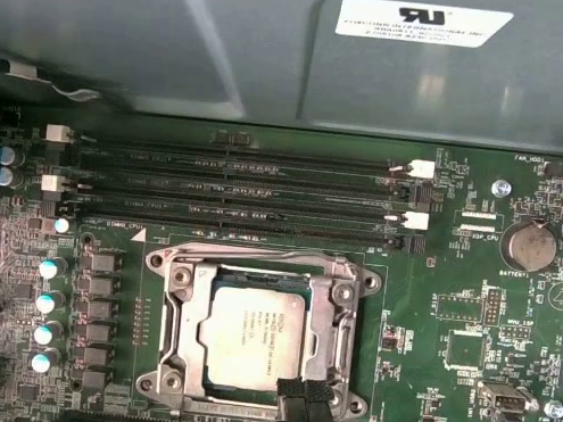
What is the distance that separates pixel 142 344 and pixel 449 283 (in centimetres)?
14.1

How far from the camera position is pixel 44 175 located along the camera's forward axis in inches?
7.17

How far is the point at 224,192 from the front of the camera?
0.652 feet

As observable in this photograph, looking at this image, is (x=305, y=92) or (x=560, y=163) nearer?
(x=305, y=92)

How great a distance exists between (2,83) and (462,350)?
0.725 feet

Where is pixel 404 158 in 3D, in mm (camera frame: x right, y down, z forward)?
(54, -23, 197)

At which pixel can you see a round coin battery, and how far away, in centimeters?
[536, 246], 19.3 centimeters

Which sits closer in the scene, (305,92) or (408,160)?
(305,92)

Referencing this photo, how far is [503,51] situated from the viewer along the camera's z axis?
0.096 metres

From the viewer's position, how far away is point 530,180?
7.84 inches

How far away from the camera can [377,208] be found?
196 mm

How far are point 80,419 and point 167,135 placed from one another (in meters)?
0.133

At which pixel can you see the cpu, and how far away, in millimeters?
[253, 333], 192 millimeters

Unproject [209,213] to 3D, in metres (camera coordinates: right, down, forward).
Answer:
(-0.032, 0.001, 0.199)

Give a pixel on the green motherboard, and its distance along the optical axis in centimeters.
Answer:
(460, 346), 20.0 centimeters

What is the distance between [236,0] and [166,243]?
0.436ft

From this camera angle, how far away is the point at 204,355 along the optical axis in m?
0.193

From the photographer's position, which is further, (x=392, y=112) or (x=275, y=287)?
(x=275, y=287)

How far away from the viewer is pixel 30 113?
201 millimetres

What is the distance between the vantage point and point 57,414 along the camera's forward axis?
20.1cm
